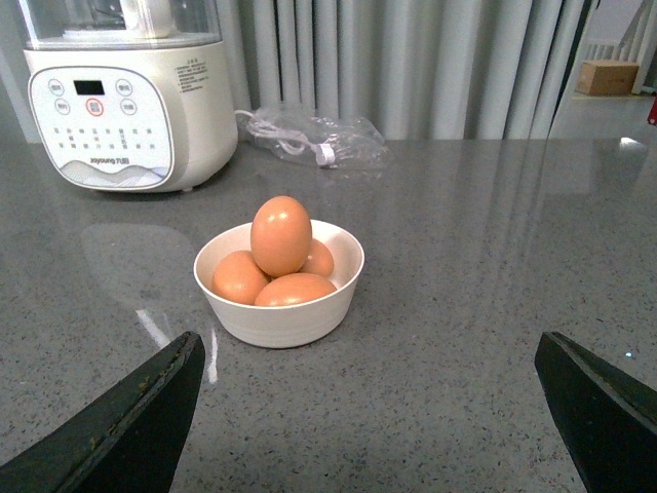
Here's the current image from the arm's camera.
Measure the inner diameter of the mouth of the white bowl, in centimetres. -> 10.9 centimetres.
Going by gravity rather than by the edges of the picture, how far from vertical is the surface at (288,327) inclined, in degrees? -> 16 degrees.
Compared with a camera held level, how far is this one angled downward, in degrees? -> 30 degrees.
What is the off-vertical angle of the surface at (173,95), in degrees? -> 7 degrees.
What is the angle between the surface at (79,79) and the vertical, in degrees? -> 0 degrees.
